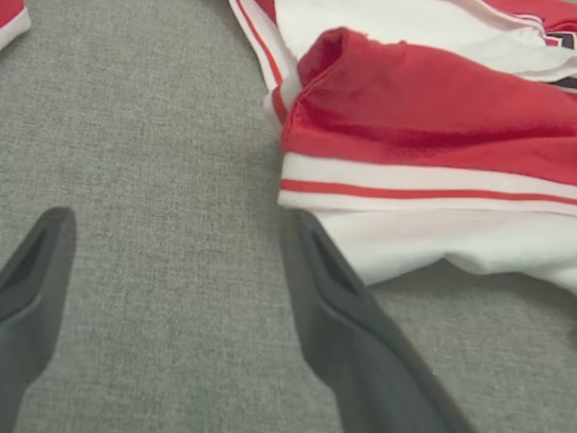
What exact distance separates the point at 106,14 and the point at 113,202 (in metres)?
0.111

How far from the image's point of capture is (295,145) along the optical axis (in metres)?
0.159

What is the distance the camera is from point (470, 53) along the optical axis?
0.265 meters

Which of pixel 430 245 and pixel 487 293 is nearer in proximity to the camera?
pixel 430 245

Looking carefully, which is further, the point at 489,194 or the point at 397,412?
the point at 489,194

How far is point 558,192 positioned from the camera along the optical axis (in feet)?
0.670

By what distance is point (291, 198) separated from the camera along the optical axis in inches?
6.28

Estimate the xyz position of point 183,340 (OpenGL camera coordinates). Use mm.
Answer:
(-29, -35, -145)

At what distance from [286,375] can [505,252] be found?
2.97 inches

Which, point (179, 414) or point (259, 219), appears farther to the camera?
point (259, 219)

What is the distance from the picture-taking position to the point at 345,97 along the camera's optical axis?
0.161 m

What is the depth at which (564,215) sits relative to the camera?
7.69 inches

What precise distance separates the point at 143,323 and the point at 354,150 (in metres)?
0.086

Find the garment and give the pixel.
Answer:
(437, 109)

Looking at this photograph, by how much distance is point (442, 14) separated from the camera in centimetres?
28.1

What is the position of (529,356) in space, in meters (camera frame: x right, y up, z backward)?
(0.074, -0.044, -0.185)

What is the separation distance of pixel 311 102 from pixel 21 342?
0.371ft

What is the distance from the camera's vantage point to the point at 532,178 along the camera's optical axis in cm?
20.7
